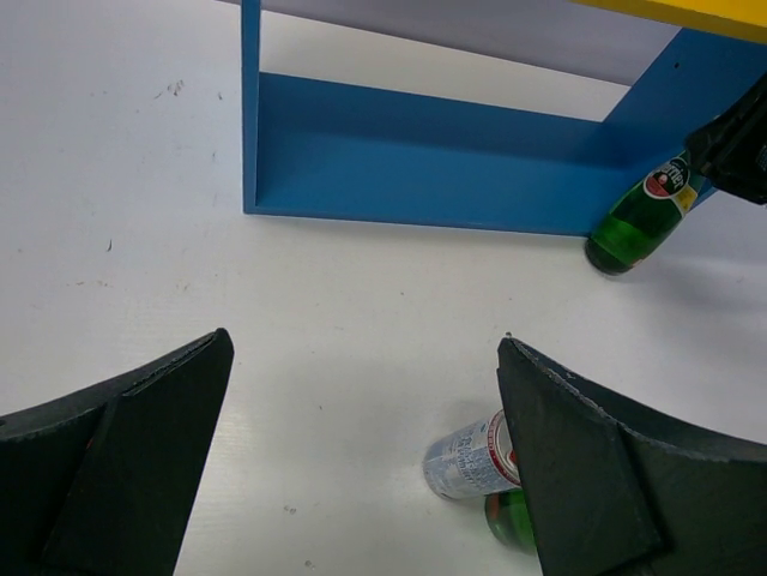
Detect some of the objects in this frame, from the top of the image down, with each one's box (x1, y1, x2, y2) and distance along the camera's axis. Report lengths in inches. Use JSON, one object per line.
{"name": "blue shelf", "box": [242, 0, 767, 235], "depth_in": 20.6}
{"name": "silver aluminum can", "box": [423, 410, 520, 499], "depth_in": 12.5}

